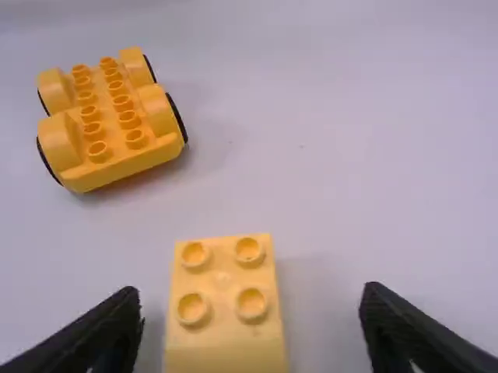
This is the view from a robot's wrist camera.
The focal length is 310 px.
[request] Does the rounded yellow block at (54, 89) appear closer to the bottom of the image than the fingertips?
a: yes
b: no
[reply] b
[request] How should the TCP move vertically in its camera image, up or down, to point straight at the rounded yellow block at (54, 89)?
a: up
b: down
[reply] a
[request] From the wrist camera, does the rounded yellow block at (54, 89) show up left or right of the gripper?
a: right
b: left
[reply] b
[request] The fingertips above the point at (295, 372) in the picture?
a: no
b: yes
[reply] b
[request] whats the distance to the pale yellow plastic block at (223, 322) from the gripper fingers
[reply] 1.6 centimetres
